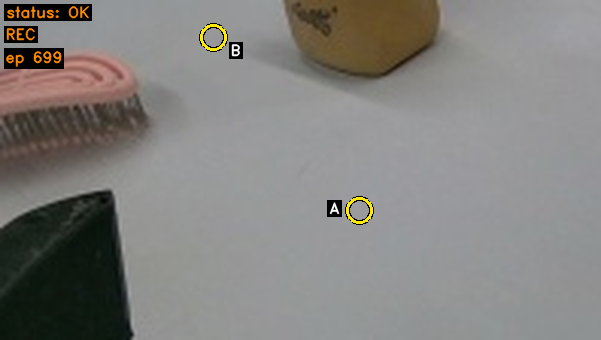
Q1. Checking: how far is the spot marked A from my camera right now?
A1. approx. 26.0 cm

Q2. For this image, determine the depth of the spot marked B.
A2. approx. 42.8 cm

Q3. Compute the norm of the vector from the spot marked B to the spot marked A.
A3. approx. 21.0 cm

